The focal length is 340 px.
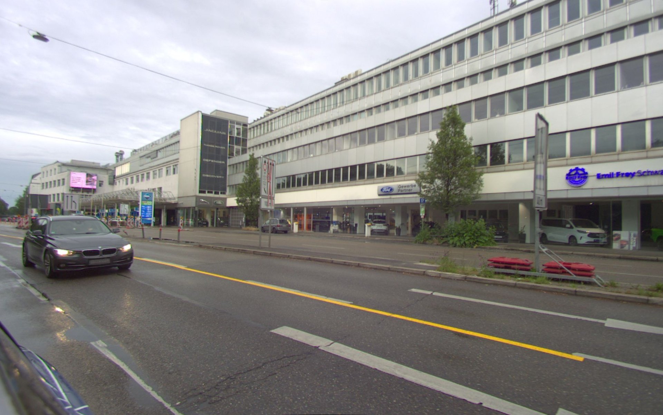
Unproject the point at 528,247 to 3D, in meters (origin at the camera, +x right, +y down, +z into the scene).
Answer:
(12.76, 2.50, 21.76)

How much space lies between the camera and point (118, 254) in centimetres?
910

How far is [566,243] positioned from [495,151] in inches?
317

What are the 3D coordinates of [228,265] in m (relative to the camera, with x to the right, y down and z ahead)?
(-2.94, 1.73, 10.30)

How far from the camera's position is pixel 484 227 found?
22135 millimetres

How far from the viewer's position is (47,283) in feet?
25.2

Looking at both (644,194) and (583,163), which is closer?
(644,194)

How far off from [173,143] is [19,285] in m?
64.3

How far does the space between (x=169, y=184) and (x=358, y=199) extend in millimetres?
46993

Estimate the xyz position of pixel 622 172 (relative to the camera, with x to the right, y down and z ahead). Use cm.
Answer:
(1655, -185, 1928)

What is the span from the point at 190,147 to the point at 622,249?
192 feet

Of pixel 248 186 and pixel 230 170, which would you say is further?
pixel 230 170

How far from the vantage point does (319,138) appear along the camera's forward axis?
41.0 metres

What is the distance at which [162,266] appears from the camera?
32.4 ft

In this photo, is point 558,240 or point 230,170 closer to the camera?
point 558,240

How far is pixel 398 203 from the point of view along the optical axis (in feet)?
103

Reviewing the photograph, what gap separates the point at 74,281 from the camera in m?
7.79

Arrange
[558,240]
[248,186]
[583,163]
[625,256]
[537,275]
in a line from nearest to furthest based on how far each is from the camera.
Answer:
1. [537,275]
2. [625,256]
3. [583,163]
4. [558,240]
5. [248,186]

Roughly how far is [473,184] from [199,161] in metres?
46.0

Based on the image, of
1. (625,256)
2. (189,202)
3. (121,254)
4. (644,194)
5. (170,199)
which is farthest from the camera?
(170,199)

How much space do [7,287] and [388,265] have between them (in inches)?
338

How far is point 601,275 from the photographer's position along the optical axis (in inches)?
282

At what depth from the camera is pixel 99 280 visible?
7.94m
